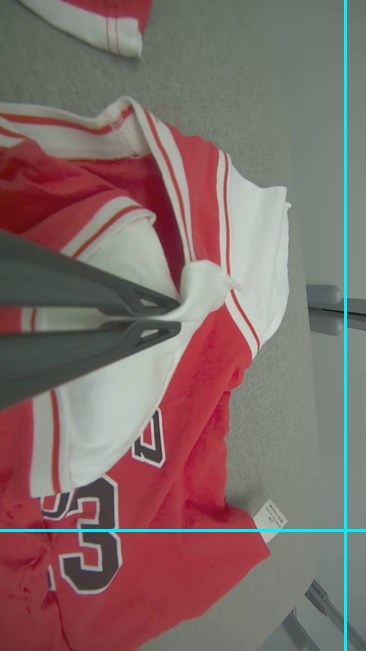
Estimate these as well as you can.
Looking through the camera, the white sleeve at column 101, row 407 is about 0.109 m away.
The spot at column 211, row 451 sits 0.197 m from the camera.
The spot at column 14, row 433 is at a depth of 0.115 m.
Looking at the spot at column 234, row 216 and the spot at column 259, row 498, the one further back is the spot at column 259, row 498.
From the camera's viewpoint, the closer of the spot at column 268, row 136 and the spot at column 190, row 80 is the spot at column 190, row 80.
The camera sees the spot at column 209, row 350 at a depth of 0.187 m.
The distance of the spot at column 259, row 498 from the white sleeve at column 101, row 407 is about 0.244 m.
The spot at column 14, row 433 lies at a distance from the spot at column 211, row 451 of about 0.139 m.
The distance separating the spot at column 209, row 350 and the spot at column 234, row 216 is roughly 0.105 m.
